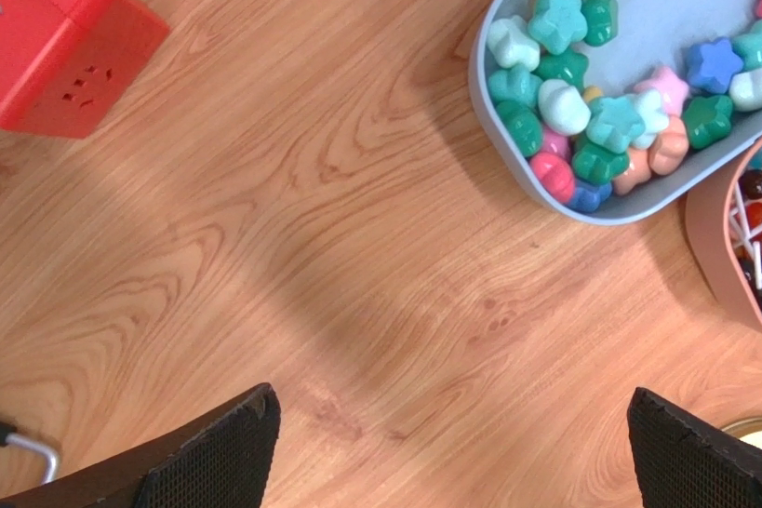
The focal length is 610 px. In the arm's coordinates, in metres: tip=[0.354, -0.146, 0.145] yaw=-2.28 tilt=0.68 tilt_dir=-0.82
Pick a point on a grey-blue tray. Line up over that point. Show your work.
Grey-blue tray: pixel (662, 203)
Going straight down, the gripper lands at: (428, 304)
Error right in the picture ≈ 0.090 m
Error up in the picture ≈ 0.047 m
Picture right, in the arm's axes = (cos(yaw), sin(yaw)) = (cos(-2.28), sin(-2.28)) = (-0.651, -0.759)
Picture up, in the arm's axes = (-sin(yaw), cos(yaw)) = (0.759, -0.651)
Move = error right * picture right + error up * picture up = 0.090 * (-0.651, -0.759) + 0.047 * (0.759, -0.651) = (-0.023, -0.099) m
Target = tip + move = (0.354, -0.146) + (-0.023, -0.099) = (0.331, -0.245) m
Length of the move = sqrt((-0.023)^2 + (-0.099)^2) = 0.102 m
Lined up to begin with (within 0.02 m)? 0.102 >= 0.02, so no
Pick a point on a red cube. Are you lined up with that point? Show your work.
Red cube: pixel (33, 46)
Going straight down, the gripper lands at: (428, 304)
Error right in the picture ≈ -0.127 m
Error up in the picture ≈ 0.094 m
Picture right, in the arm's axes = (cos(yaw), sin(yaw)) = (cos(-2.28), sin(-2.28)) = (-0.651, -0.759)
Picture up, in the arm's axes = (-sin(yaw), cos(yaw)) = (0.759, -0.651)
Move = error right * picture right + error up * picture up = -0.127 * (-0.651, -0.759) + 0.094 * (0.759, -0.651) = (0.154, 0.035) m
Target = tip + move = (0.354, -0.146) + (0.154, 0.035) = (0.508, -0.111) m
Length of the move = sqrt(0.154^2 + 0.035^2) = 0.158 m
Lined up (within 0.02 m)? 0.158 >= 0.02, so no
